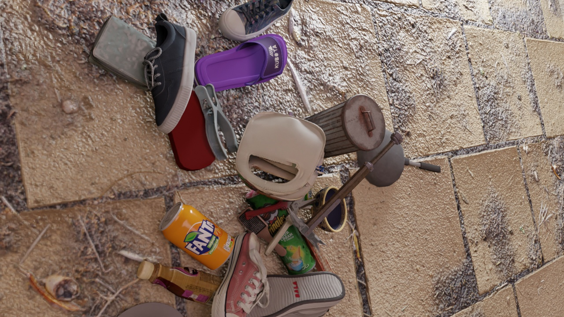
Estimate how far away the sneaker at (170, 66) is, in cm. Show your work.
Edges: (171, 22), (164, 133)
Real span parallel to the image plane ≈ 21.4 cm
Span in the image = √((171 − 164)² + (133 − 22)²) = 111 px
Focal length ≈ 400 px
Distance = focal length × real span ÷ span in the image = 400 × 21.4 ÷ 111 = 77.1 cm
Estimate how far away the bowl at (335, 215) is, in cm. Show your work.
Edges: (330, 186), (330, 232)
Real span parallel to the image plane ≈ 11.4 cm
Span in the image = 232 − 186 = 46 px
Distance = focal length × real span ÷ span in the image = 400 × 11.4 ÷ 46 = 99.1 cm
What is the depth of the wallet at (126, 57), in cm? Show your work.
Edges: (89, 55), (147, 84)
Real span parallel to the image plane ≈ 12.9 cm
Span in the image = √((147 − 89)² + (84 − 55)²) = 65 px
Distance = focal length × real span ÷ span in the image = 400 × 12.9 ÷ 65 = 79.4 cm
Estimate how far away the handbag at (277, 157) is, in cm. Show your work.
Edges: (235, 156), (323, 156)
Real span parallel to the image plane ≈ 19.5 cm
Span in the image = 323 − 235 = 88 px
Distance = focal length × real span ÷ span in the image = 400 × 19.5 ÷ 88 = 88.6 cm
